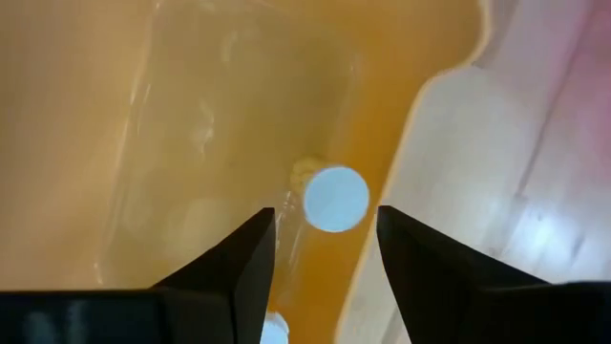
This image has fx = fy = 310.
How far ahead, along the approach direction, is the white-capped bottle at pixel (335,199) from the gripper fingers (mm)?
Approximately 14 millimeters.
